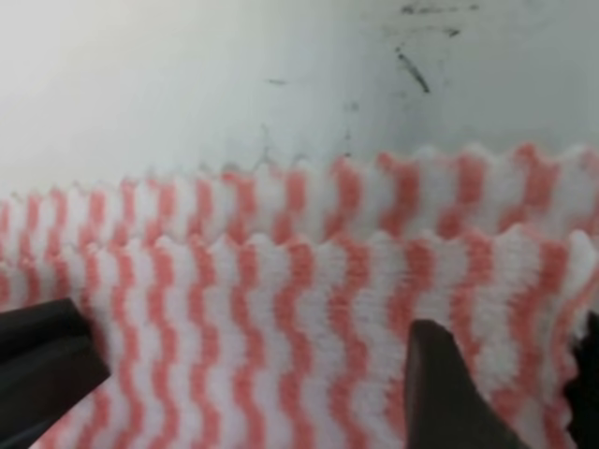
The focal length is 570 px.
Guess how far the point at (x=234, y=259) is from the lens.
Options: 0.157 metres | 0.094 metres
0.157 metres

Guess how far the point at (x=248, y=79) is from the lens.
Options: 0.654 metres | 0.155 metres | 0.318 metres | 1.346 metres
0.155 metres

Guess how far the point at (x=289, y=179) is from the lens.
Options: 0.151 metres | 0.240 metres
0.151 metres

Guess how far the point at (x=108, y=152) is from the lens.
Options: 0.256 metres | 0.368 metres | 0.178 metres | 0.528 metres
0.178 metres

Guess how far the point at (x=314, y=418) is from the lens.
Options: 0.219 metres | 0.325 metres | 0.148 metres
0.148 metres

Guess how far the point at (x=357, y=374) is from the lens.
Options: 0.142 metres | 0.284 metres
0.142 metres

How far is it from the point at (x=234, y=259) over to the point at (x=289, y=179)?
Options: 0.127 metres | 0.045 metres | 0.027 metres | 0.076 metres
0.027 metres

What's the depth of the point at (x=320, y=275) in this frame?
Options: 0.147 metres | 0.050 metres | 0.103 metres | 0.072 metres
0.147 metres

